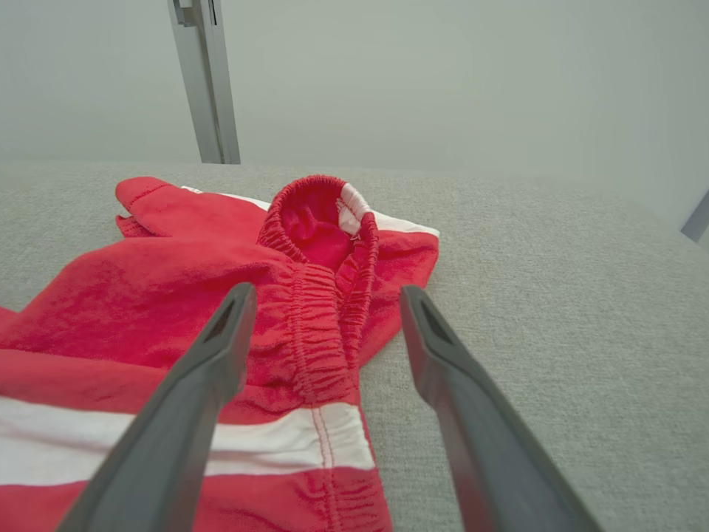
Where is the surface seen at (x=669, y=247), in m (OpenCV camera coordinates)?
(0.250, -0.015, 0.311)

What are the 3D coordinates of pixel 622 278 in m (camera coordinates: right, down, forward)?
(0.182, 0.008, 0.265)

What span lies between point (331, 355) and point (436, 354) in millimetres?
63

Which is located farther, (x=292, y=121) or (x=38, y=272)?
(x=292, y=121)

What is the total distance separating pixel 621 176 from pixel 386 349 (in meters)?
0.740

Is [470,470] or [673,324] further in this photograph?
[673,324]

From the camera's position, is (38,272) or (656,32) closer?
(38,272)

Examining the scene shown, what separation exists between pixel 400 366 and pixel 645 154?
2.483ft

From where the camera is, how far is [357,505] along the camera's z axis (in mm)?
125

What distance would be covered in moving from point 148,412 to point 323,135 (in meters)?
0.636

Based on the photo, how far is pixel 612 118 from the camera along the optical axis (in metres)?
0.652

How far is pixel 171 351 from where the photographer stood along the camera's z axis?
0.153 metres

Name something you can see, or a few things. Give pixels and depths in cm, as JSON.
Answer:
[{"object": "garment", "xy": [314, 310], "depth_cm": 15.0}]

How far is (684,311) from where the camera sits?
0.806 ft

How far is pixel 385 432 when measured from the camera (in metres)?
0.163

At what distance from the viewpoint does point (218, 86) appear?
58.5cm

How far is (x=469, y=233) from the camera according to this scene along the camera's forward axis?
28.8 cm

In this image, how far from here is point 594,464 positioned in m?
0.163
